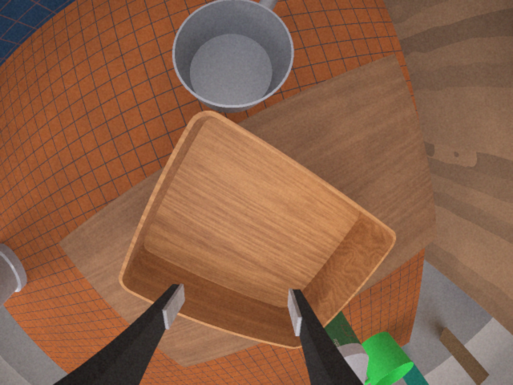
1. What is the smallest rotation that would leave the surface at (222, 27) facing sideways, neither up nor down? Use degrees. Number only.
0
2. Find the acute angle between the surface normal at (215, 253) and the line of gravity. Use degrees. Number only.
0
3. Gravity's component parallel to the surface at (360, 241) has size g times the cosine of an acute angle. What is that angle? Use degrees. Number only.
0
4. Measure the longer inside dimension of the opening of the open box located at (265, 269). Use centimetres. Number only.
21.4
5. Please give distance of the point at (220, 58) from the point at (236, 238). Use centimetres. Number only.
19.3
